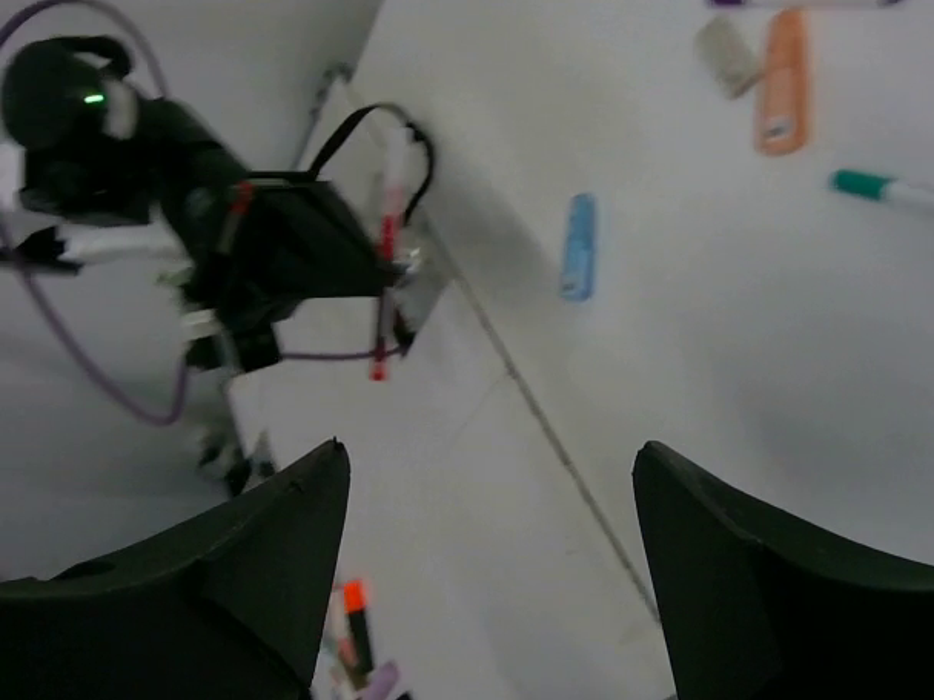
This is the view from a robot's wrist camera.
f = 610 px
- How far ahead along the tool axis is the orange marker at column 784, row 128 from the TCP in inches? Leave out the unit.
= 10.2
- left or right of the jaws: the orange marker at column 784, row 128
= right
- Estimate the left/right move needed to align the gripper with the blue pen at column 581, row 227. Measure in inches.
= 2.7 right
